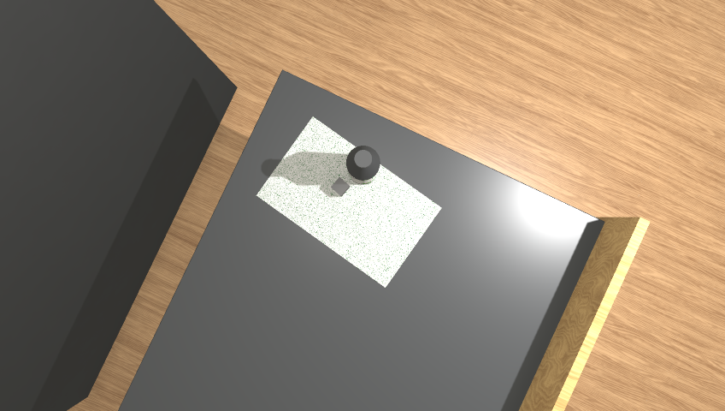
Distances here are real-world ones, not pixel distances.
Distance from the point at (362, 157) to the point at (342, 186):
0.161 metres
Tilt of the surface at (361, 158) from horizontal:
0 deg
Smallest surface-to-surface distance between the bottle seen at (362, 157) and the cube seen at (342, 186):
0.013 metres
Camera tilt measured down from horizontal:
88 deg
